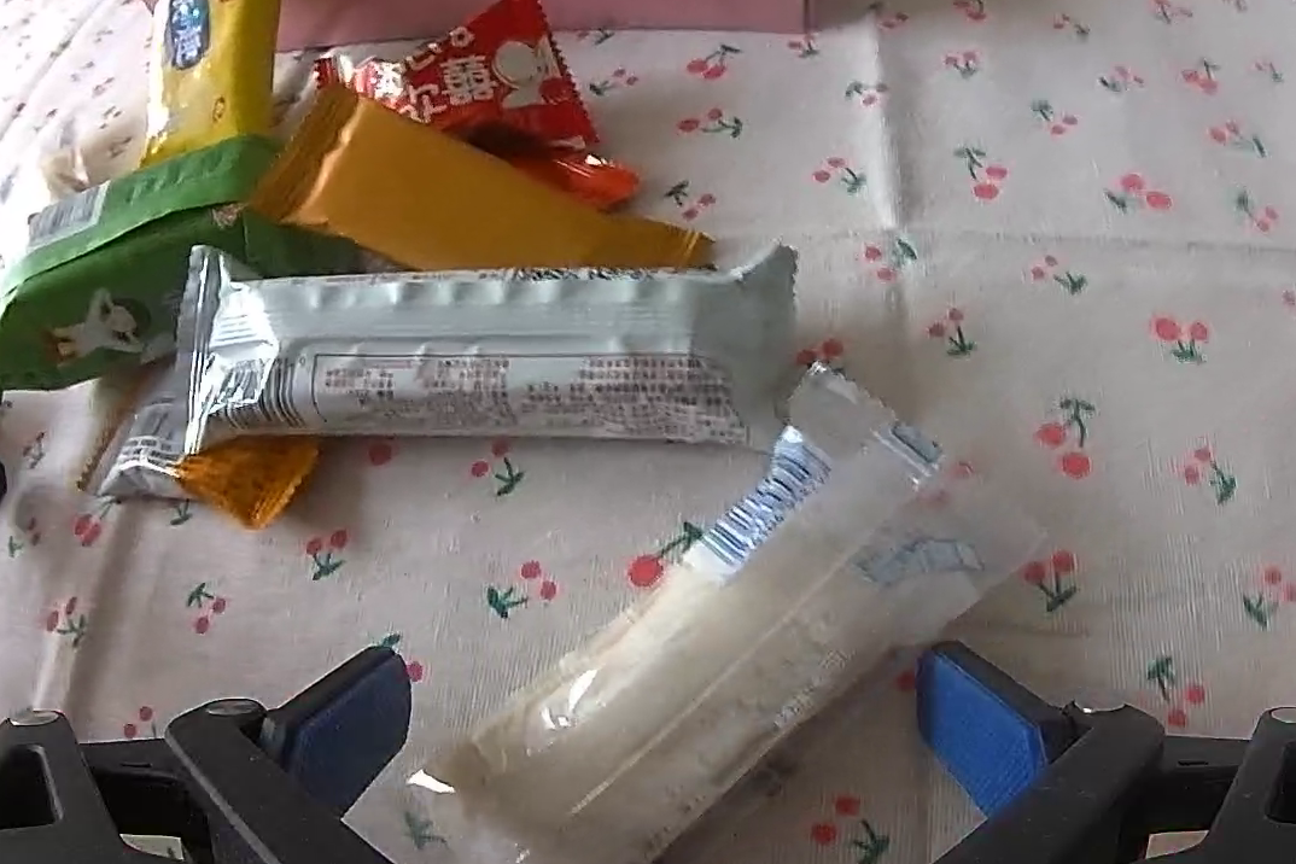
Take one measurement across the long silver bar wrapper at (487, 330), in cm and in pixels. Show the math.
True size ≈ 3.3 cm
Edges: (487, 270), (488, 437)
Apparent size = √((488 − 487)² + (437 − 270)²) = 167 px
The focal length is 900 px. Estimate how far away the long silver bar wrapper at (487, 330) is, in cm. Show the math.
Distance = focal length × true size ÷ apparent size = 900 × 3.3 ÷ 167 = 17.8 cm
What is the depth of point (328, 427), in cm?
18.4
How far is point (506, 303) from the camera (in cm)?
17.3
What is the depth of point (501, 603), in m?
0.176
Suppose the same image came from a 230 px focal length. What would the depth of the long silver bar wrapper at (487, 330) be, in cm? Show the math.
Distance = focal length × true size ÷ apparent size = 230 × 3.3 ÷ 167 = 4.5 cm
